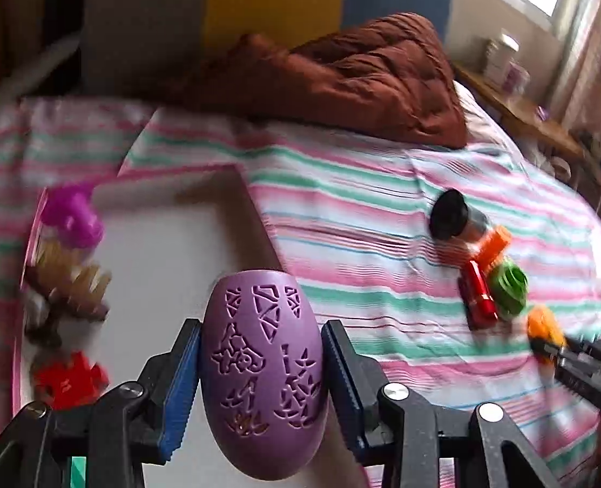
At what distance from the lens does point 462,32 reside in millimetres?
1092

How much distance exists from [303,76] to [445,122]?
0.883 feet

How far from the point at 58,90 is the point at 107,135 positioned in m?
0.759

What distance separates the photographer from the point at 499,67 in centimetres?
95.4

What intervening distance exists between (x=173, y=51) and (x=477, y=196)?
850 millimetres

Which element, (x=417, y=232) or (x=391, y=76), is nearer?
(x=417, y=232)

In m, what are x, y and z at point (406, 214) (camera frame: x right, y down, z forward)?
(0.122, -0.033, 0.367)

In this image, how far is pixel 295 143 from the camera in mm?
402

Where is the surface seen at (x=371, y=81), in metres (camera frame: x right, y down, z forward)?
(0.113, -0.243, 0.454)

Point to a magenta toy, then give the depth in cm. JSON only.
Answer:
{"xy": [74, 215], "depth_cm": 21.6}

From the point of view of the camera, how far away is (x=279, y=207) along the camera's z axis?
320 millimetres

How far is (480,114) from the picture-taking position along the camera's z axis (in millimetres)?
665

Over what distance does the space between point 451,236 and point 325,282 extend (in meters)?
0.164

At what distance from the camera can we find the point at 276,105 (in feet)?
1.320

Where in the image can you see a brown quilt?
(351, 78)

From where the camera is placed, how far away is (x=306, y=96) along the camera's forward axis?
1.295ft

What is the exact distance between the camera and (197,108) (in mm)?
407

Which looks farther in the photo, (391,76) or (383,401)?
(391,76)

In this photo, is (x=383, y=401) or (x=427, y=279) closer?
(x=383, y=401)
